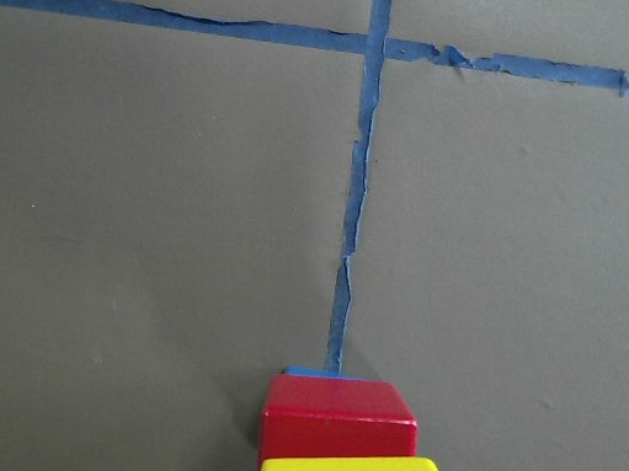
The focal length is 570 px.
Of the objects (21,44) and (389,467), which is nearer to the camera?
(389,467)

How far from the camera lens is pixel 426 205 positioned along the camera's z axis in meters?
0.284

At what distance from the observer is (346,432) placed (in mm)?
186

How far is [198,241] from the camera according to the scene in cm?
28.0

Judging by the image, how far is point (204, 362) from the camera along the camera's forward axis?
27.9 cm

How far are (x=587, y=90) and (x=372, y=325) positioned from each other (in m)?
0.159

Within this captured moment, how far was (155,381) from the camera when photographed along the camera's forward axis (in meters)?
0.279

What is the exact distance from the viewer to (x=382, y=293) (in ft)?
0.927

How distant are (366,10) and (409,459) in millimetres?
213

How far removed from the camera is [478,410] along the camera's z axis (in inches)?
11.14

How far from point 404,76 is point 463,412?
169 millimetres

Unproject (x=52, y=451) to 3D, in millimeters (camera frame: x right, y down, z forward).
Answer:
(-127, 105, 277)

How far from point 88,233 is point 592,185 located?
0.822 ft

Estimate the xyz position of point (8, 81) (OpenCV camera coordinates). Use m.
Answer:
(-0.149, -0.075, 0.279)

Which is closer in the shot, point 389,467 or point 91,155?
point 389,467

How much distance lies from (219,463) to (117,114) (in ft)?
0.582

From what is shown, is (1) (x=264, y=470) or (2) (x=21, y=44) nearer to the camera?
(1) (x=264, y=470)

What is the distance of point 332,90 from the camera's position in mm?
283

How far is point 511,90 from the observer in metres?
0.286

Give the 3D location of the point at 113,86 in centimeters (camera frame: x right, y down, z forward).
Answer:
(-9.8, -7.3, 28.0)

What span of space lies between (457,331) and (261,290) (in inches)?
3.89
